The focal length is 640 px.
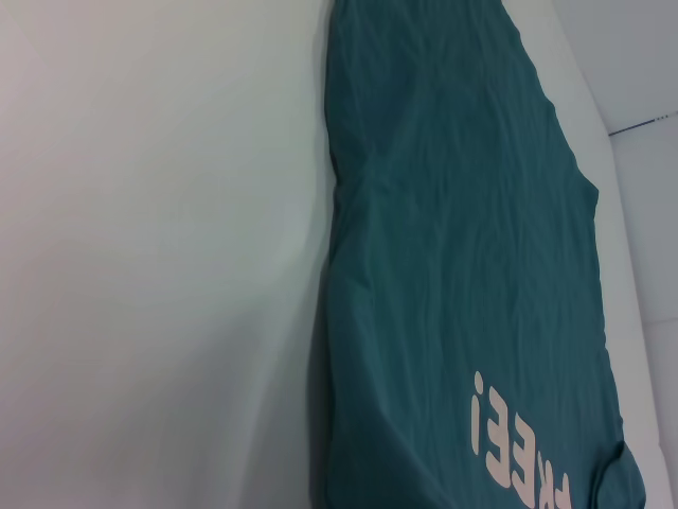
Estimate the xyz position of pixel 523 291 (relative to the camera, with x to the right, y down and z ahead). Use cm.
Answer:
(14.5, 2.4, 48.9)

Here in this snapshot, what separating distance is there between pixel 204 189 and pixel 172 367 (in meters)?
0.063

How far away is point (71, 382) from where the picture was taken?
15.9 cm

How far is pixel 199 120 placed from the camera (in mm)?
224

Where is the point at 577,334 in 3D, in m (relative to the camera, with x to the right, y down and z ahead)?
(0.225, 0.069, 0.597)

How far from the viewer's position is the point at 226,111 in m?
0.238

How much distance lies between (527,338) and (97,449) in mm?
364

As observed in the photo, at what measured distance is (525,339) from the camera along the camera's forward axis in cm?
46.3

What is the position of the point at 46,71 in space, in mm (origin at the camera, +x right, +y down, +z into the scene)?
(-77, -50, 175)

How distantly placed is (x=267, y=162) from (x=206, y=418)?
0.343 feet

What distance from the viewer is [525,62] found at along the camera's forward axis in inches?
26.92

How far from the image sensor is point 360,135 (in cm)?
31.3

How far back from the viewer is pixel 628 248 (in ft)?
3.357

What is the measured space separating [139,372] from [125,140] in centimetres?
6.9

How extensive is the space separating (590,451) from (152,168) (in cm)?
46.7

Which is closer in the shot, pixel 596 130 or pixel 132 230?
pixel 132 230

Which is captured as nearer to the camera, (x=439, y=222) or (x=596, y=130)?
(x=439, y=222)

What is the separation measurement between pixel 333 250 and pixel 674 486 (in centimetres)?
77.6

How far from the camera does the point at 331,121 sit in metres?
0.302

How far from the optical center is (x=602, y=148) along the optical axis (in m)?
1.052

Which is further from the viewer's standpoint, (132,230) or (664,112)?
(664,112)

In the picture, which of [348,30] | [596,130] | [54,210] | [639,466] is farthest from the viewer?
[596,130]

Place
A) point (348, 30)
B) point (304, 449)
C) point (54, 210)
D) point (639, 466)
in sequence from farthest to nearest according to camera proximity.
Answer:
point (639, 466) → point (348, 30) → point (304, 449) → point (54, 210)
